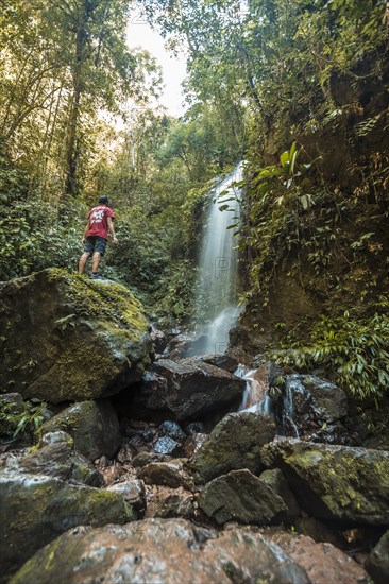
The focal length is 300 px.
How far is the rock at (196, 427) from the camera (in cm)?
482.2
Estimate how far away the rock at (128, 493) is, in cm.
275.0
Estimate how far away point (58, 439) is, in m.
3.020
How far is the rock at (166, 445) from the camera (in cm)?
435.5
